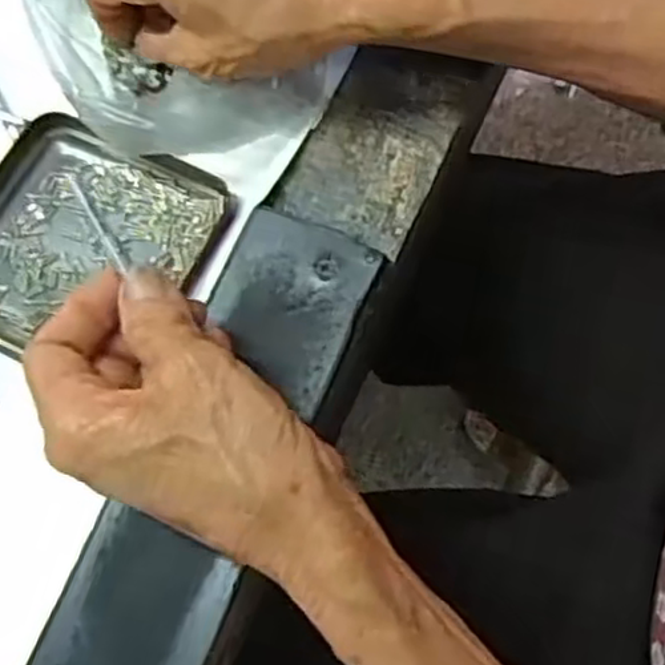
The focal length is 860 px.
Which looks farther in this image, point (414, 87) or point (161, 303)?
point (414, 87)

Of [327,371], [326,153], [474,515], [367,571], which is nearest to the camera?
[367,571]

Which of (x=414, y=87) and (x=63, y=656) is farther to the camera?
(x=414, y=87)

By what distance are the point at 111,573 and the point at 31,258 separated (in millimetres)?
133

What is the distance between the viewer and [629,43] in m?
0.302

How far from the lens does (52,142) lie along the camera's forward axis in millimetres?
365

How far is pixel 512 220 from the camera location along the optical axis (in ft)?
1.509

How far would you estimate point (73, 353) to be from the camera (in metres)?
0.270

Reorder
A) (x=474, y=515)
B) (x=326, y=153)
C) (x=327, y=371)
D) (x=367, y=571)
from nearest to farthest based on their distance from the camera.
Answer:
(x=367, y=571)
(x=327, y=371)
(x=326, y=153)
(x=474, y=515)

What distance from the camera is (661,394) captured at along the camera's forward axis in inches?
17.34

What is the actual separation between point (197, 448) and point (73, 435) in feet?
0.120

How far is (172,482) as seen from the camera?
23.4 cm

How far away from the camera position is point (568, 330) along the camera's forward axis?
0.456 meters

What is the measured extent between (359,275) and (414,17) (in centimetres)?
9.4

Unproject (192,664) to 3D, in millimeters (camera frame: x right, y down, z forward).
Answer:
(-46, 110, 289)

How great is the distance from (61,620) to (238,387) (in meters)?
0.119

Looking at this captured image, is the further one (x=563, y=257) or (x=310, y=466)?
(x=563, y=257)

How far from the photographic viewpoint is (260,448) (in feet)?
0.756

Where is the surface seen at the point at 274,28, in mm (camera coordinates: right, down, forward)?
(-20, -107, 301)

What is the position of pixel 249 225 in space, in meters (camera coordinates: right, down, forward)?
(-0.032, -0.042, 0.334)

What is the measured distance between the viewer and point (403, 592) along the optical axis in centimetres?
24.0

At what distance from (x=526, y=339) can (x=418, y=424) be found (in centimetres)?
52.5
